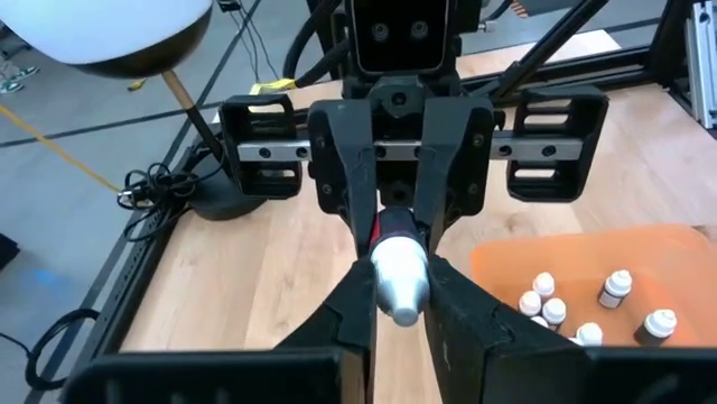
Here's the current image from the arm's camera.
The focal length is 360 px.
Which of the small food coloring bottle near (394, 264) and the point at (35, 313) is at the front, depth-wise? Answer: small food coloring bottle near (394, 264)
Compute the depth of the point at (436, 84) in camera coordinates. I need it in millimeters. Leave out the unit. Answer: 192
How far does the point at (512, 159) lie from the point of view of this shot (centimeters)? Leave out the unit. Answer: 19.2
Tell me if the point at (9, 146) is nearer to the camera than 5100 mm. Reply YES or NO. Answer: YES
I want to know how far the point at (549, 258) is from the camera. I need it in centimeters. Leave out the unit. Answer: 33.5
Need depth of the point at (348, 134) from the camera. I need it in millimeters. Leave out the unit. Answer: 159
